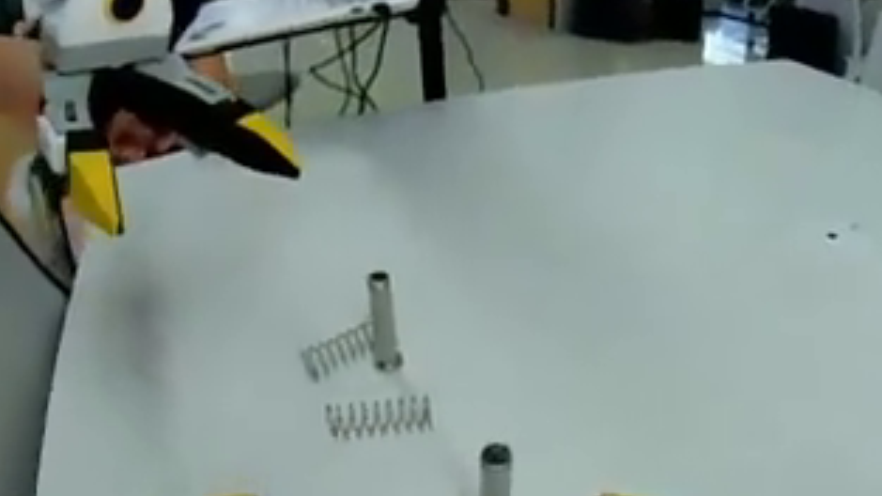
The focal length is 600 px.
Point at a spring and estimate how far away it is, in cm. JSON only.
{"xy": [393, 412], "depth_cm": 30.0}
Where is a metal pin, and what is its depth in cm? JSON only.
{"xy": [491, 466], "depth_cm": 19.7}
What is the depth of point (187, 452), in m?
0.280
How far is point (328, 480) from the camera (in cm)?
26.3
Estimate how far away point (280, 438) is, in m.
0.287
